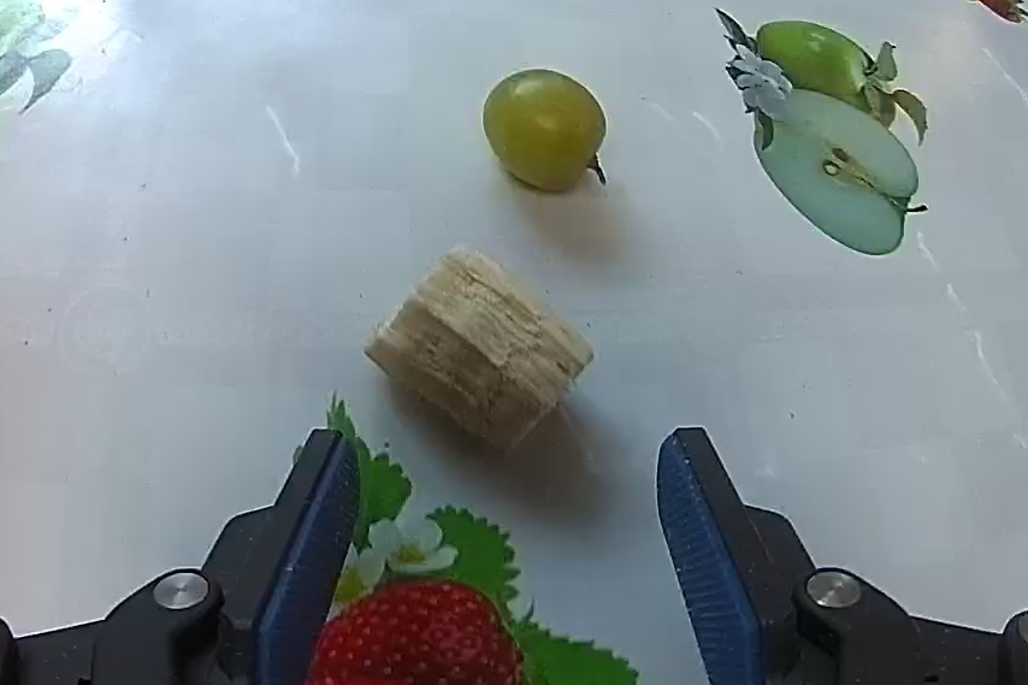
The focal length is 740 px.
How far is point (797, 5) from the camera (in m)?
0.236
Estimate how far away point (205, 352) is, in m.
0.143
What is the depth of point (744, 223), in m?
0.182
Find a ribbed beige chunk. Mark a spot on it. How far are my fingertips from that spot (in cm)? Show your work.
Where the fingertips would meet: pixel (502, 447), depth ≈ 13.1 cm
Ribbed beige chunk: pixel (472, 337), depth ≈ 12.8 cm
Ahead = object depth - fingertip depth = 12.8 - 13.1 = -0.3 cm
Right of the fingertips ≈ -0.5 cm
Down from the fingertips ≈ -2.0 cm
Straight-line distance = √(ahead² + right² + down²) = √((-0.3)² + (-0.5)² + (-2.0)²) = 2.1 cm
